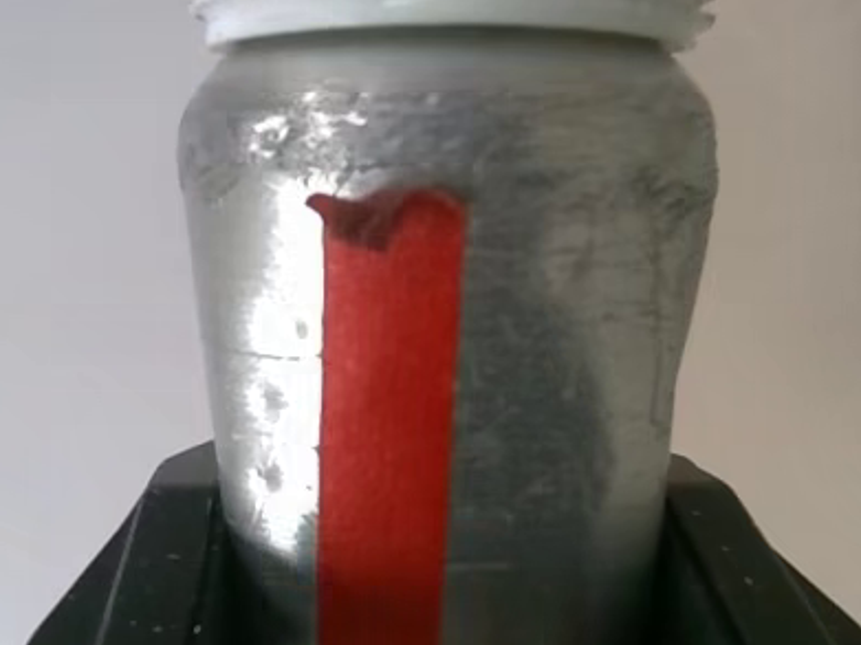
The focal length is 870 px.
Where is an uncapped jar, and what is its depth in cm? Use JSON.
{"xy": [448, 456], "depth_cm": 6.1}
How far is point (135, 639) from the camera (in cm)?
6.1
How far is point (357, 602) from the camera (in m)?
0.07
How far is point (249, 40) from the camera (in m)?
0.06
